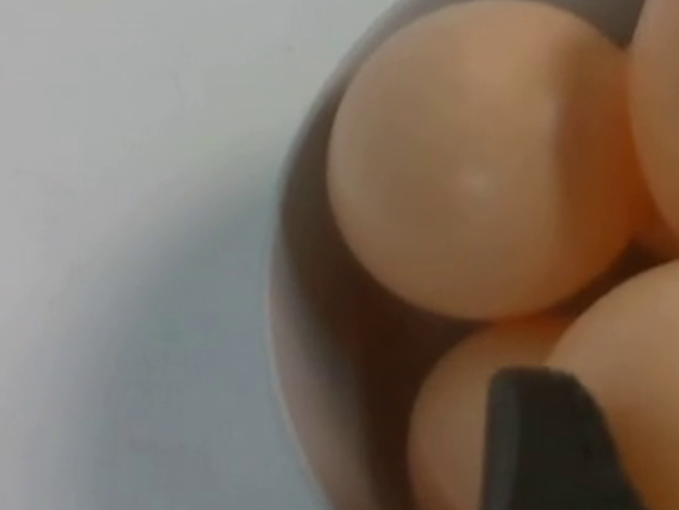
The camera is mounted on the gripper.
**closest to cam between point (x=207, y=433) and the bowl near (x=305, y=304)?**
the bowl near (x=305, y=304)

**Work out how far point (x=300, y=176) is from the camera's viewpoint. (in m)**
0.190 m

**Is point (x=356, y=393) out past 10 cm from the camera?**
yep

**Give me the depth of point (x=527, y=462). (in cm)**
9.5 cm

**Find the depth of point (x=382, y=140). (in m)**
0.167 m

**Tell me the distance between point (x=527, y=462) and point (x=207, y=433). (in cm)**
13.7 cm

